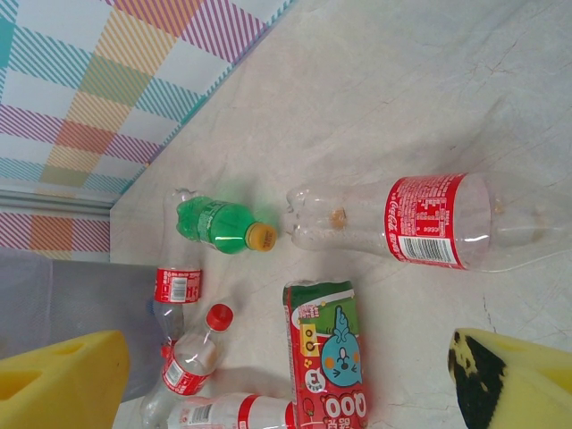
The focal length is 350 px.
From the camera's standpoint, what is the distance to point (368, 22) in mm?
341

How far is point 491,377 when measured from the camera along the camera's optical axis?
76mm

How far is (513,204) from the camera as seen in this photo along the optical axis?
23.4 centimetres

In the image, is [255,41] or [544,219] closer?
[544,219]

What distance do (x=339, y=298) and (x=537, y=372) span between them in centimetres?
22.1

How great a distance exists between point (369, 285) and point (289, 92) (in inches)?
9.65

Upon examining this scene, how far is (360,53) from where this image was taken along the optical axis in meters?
0.344

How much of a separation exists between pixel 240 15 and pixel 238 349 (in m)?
0.441

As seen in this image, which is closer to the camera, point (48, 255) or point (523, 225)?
point (523, 225)

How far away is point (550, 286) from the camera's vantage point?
21.4cm

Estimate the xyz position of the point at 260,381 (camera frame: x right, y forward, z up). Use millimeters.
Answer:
(-25, 405, -192)

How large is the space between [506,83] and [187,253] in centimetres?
41.8

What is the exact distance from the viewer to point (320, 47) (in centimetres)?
38.7

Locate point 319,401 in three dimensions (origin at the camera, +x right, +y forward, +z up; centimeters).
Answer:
(2.9, 26.6, -14.2)

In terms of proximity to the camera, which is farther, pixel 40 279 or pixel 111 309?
pixel 111 309

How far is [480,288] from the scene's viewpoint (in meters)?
0.244

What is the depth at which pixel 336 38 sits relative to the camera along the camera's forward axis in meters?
0.370

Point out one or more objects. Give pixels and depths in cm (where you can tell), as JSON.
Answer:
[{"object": "clear bottle", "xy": [430, 222]}, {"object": "green-red bottle", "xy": [325, 358], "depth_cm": 27.2}]
